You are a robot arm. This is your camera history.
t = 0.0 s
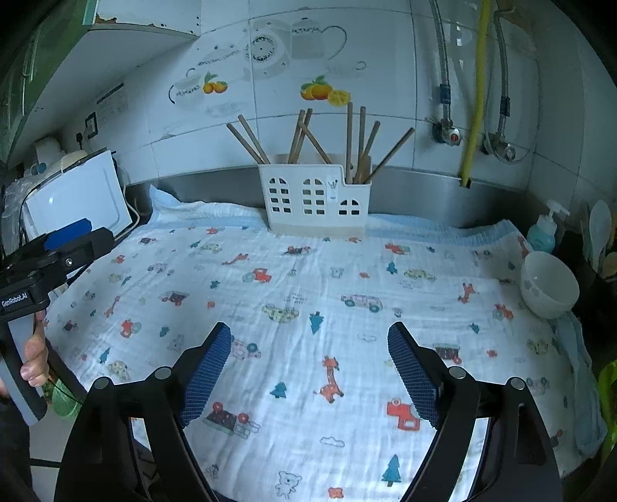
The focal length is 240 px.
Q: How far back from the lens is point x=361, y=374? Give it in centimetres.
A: 22.7cm.
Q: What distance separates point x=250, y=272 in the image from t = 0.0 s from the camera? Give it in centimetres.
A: 37.0cm.
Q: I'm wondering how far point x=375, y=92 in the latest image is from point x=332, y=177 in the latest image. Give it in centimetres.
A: 21.4cm.
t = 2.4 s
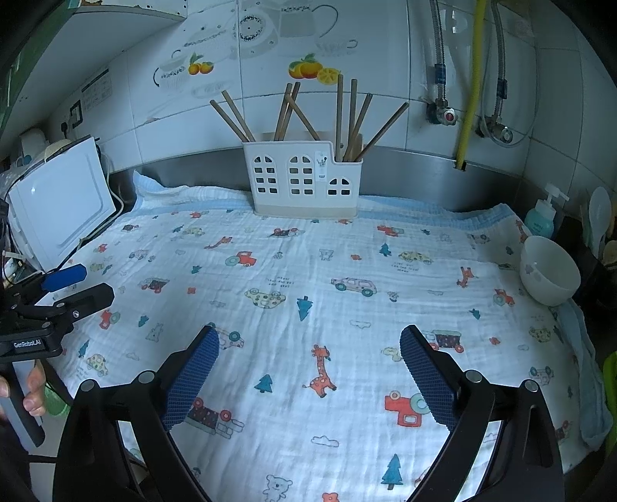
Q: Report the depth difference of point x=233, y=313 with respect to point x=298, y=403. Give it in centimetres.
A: 7.8cm.
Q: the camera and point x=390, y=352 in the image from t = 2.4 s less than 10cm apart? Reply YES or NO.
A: NO.
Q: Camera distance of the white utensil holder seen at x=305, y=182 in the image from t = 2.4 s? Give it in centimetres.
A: 37.3cm.
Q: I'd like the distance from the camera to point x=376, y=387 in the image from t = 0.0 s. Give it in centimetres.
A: 21.1cm.
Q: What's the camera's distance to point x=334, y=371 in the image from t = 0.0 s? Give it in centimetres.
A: 23.2cm.
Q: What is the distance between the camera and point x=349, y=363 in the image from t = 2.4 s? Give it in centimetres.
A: 20.9cm.
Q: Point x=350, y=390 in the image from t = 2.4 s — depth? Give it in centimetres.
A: 18.7cm.
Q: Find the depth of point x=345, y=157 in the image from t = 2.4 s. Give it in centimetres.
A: 33.8cm.
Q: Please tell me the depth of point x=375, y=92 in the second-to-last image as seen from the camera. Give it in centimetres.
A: 36.1cm.
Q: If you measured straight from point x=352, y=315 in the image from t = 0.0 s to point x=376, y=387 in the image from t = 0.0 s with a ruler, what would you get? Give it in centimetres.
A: 10.2cm.
